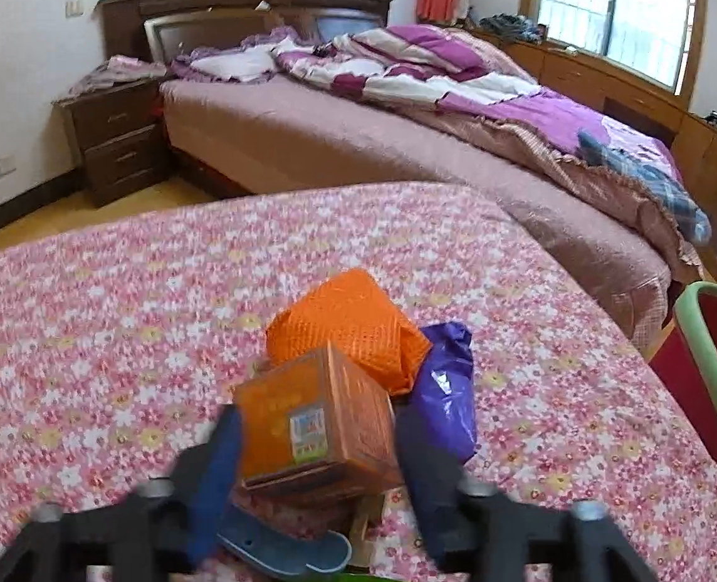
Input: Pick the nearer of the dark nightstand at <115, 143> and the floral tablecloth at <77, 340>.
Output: The floral tablecloth.
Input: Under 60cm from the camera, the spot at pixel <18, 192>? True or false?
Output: False.
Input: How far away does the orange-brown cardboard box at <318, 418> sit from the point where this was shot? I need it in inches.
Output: 4.2in.
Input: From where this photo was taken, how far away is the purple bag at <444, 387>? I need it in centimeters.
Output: 16.9cm.
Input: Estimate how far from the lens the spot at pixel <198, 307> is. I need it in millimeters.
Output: 222mm.
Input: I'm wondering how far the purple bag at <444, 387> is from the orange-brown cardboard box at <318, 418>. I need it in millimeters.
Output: 81mm.
